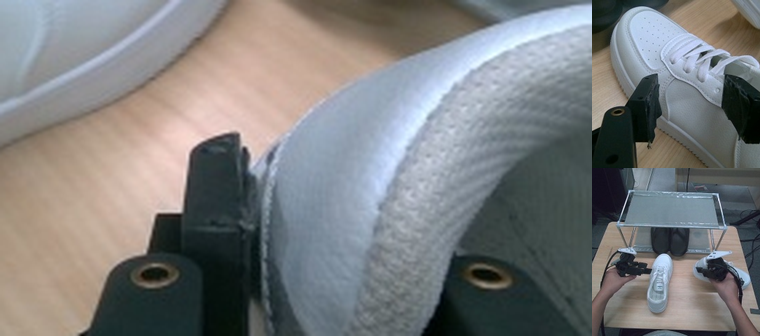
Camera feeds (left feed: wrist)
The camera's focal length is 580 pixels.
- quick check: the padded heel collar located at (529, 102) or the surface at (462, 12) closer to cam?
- the padded heel collar located at (529, 102)
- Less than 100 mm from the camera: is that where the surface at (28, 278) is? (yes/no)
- no
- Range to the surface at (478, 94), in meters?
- roughly 0.076 m
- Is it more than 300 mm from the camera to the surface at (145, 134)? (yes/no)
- no
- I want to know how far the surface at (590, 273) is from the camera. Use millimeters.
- roughly 139 mm
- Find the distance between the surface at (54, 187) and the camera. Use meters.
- roughly 0.225 m
